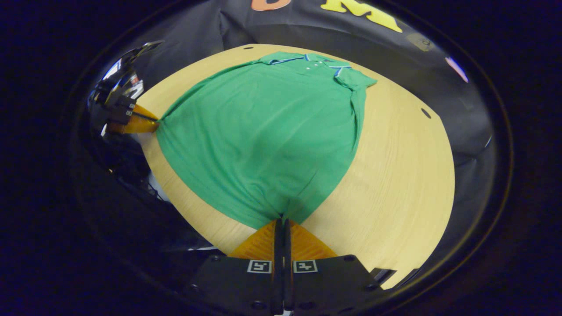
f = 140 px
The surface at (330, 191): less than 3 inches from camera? No
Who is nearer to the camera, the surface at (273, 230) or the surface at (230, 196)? The surface at (273, 230)
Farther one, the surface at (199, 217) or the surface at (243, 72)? The surface at (243, 72)
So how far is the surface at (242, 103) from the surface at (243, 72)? 6.8 inches
